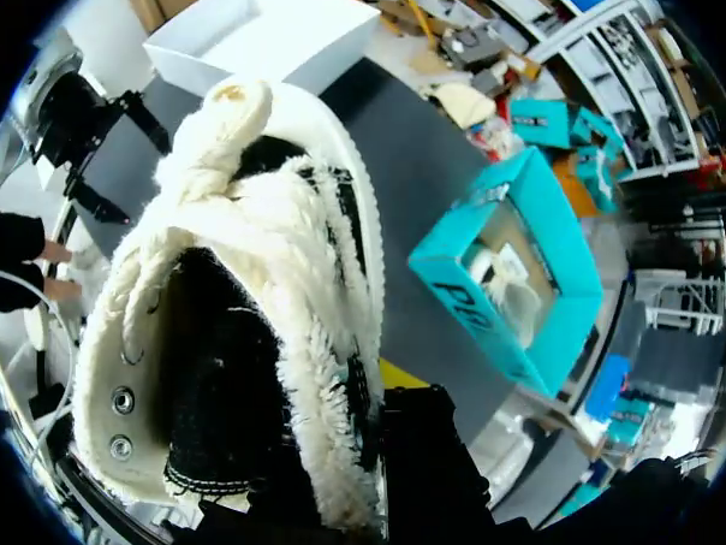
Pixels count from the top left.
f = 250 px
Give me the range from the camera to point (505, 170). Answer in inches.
~14.4 inches

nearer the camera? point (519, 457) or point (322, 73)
point (322, 73)

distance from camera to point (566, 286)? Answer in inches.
~19.0 inches

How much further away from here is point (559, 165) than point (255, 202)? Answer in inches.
~40.0 inches

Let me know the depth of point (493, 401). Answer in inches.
~19.8 inches

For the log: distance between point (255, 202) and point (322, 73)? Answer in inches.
~16.4 inches

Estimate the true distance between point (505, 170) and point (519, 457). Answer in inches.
~44.4 inches

